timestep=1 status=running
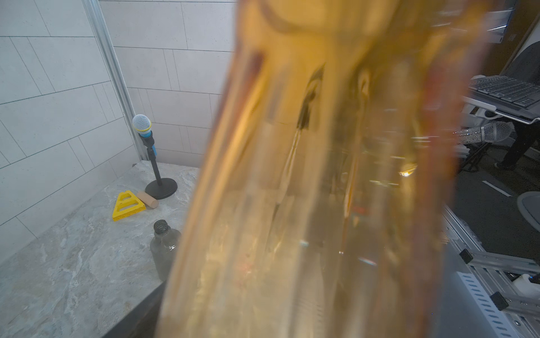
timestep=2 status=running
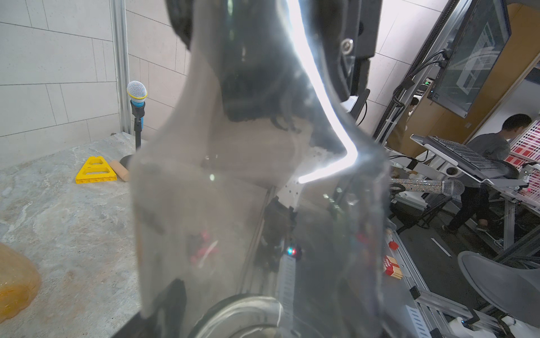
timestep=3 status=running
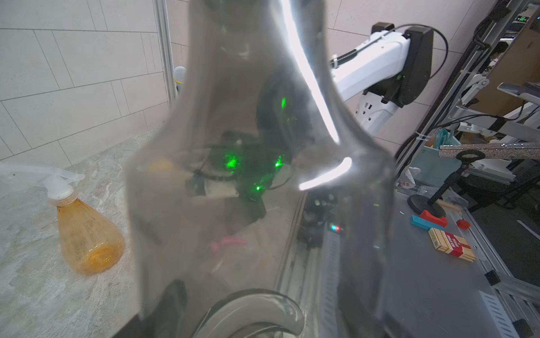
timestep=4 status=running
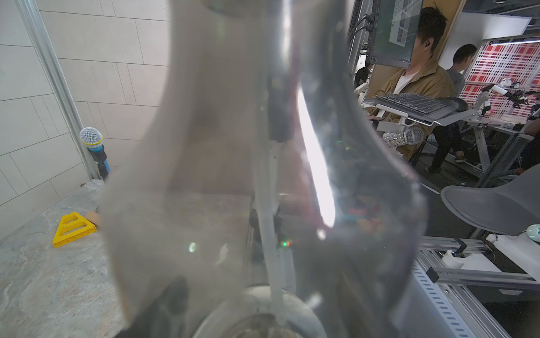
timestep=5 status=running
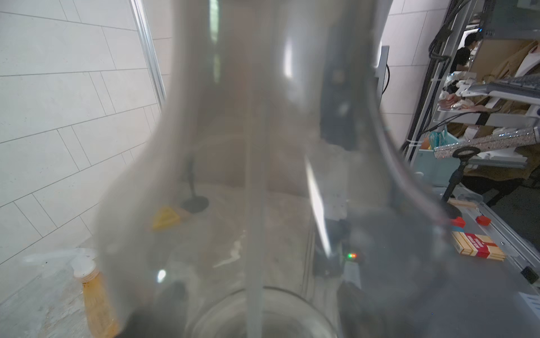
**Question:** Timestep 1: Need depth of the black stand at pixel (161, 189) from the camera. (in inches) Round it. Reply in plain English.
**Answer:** Roughly 28 inches from the viewpoint.

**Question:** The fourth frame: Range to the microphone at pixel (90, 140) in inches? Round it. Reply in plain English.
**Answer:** 21 inches.

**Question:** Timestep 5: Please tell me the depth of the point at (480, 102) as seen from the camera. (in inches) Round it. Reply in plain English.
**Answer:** It's 21 inches away.

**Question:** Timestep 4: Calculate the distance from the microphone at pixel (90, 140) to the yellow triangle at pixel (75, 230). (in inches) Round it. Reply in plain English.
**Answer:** Looks like 10 inches.

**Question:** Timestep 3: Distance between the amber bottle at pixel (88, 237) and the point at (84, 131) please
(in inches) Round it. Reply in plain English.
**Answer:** About 18 inches apart.

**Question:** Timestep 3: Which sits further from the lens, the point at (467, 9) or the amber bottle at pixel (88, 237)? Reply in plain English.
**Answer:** The point at (467, 9) is more distant.

